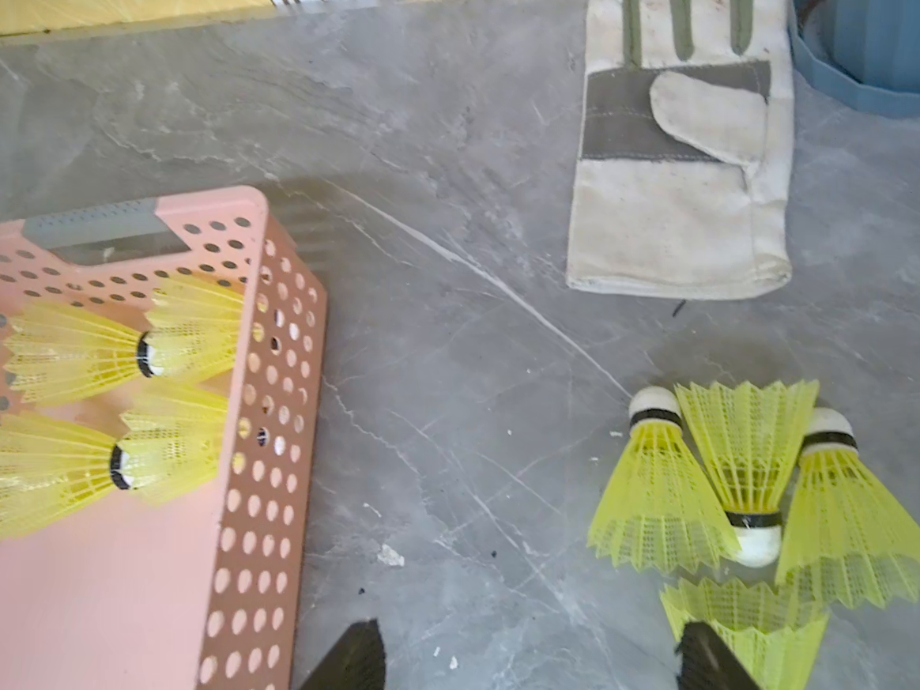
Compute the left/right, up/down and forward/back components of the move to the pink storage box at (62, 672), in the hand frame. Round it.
left by 24 centimetres; down by 18 centimetres; forward by 12 centimetres

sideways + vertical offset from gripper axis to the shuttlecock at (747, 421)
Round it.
right by 10 centimetres; down by 4 centimetres

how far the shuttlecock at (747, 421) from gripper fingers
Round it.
roughly 17 centimetres

